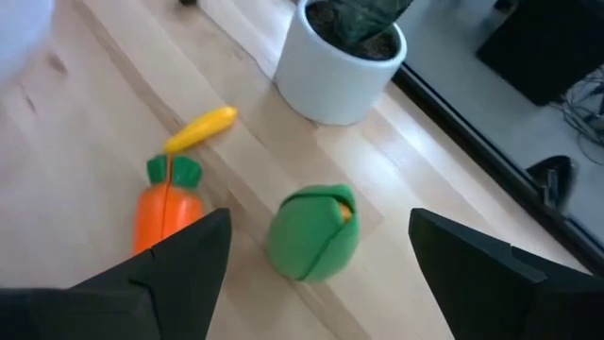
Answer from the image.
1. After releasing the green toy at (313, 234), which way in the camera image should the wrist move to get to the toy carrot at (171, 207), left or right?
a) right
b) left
b
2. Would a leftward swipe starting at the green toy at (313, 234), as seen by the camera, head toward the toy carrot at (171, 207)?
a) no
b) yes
b
